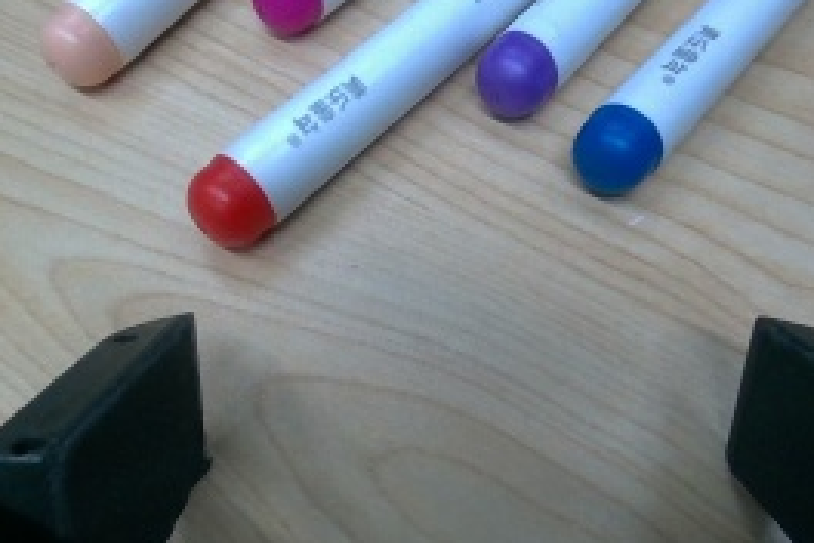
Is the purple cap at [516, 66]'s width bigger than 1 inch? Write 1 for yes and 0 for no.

0

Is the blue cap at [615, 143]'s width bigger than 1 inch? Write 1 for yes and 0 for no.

0

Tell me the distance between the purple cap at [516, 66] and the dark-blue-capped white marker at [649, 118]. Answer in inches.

1.0 inches.

